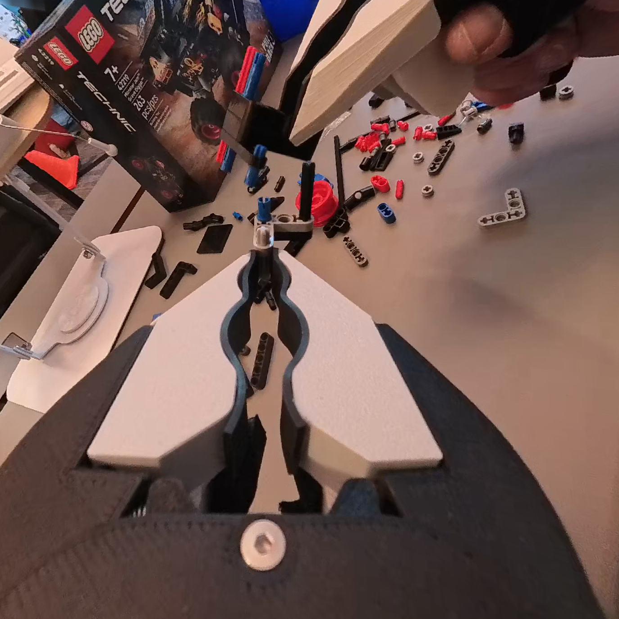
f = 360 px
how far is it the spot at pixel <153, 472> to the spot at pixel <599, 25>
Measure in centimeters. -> 23.6
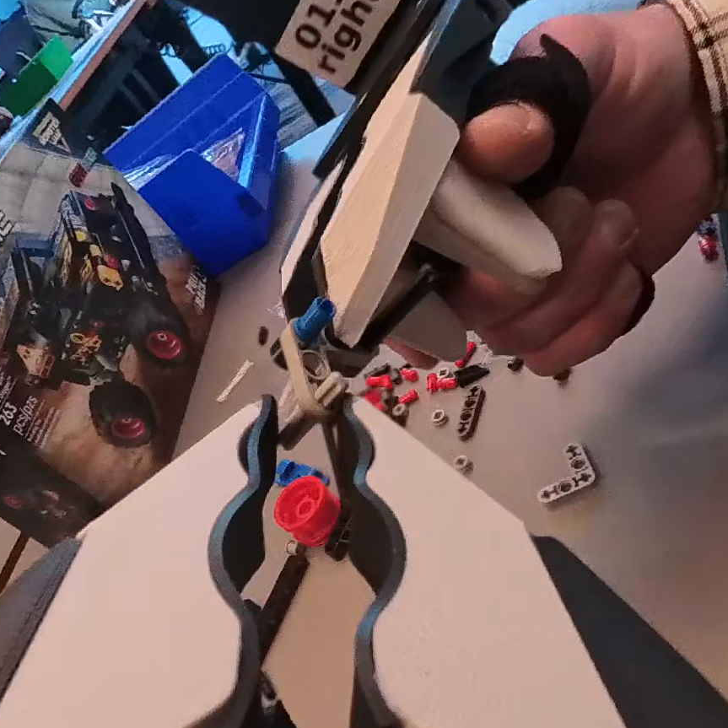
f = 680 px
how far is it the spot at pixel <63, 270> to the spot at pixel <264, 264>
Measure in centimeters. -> 18.4
